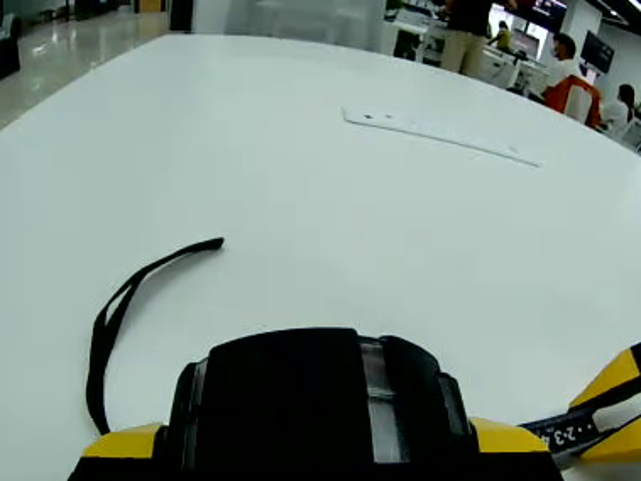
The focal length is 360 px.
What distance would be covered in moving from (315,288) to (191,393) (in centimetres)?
11.3

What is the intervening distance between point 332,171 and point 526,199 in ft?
0.65

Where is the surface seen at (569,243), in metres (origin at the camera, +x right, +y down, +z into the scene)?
(0.224, 0.001, 0.269)

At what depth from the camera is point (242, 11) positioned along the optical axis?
1.01 meters

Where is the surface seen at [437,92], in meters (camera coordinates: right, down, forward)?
(0.204, -0.265, 0.576)

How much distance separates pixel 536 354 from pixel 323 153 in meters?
0.24

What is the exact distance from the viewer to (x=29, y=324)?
0.478ft

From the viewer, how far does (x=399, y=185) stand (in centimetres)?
29.2

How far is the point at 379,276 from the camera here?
209 mm

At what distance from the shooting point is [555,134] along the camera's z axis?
55.4 cm

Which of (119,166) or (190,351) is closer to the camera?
(190,351)

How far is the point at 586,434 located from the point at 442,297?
11.8 centimetres

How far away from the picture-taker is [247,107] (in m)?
0.39

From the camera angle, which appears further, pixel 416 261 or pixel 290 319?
pixel 416 261

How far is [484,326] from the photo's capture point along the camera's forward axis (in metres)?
0.19

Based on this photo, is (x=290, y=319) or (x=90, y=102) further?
(x=90, y=102)

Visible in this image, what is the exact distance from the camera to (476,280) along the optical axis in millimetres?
217
